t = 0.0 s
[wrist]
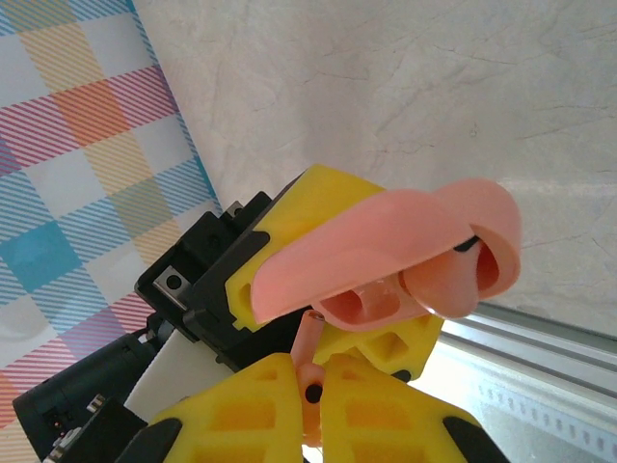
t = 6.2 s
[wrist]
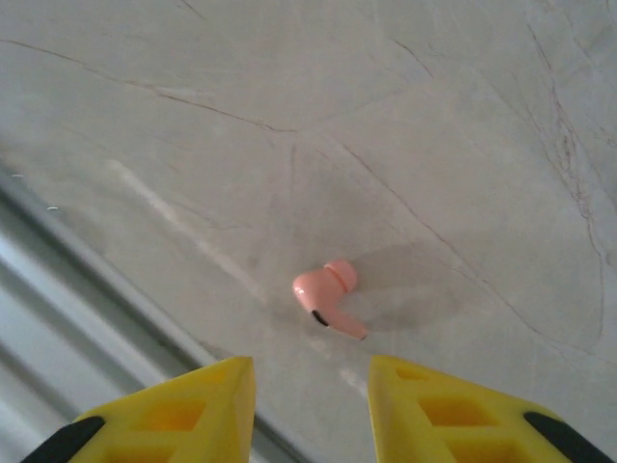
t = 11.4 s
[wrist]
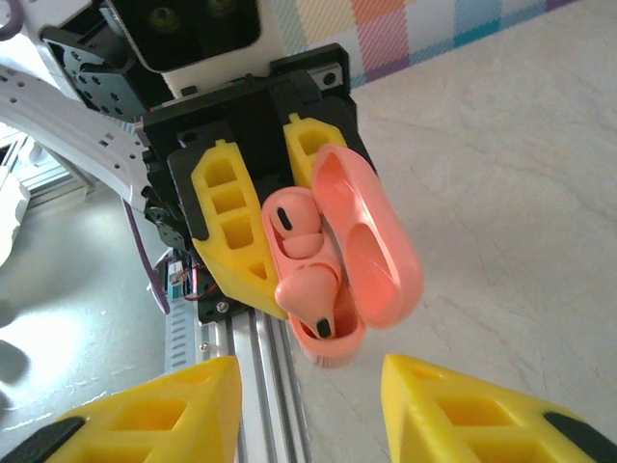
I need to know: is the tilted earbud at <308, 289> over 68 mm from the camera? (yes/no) yes
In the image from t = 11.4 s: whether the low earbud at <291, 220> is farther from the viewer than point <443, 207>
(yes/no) no
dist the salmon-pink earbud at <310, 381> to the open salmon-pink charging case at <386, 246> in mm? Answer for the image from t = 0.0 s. 33 mm
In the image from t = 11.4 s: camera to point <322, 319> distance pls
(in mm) 106 mm or so.
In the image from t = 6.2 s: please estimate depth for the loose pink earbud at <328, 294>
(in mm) I'd say 133 mm.
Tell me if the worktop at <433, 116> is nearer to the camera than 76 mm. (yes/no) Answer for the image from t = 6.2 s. no
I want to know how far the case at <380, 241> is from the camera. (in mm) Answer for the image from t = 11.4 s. 98 mm from the camera.
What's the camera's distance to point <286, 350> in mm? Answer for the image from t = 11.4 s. Looks like 409 mm.
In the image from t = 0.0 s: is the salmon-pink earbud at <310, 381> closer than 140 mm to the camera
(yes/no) yes
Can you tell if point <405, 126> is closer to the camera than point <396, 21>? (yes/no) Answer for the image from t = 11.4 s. yes
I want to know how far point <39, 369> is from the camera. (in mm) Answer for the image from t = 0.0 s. It's roughly 617 mm from the lens.
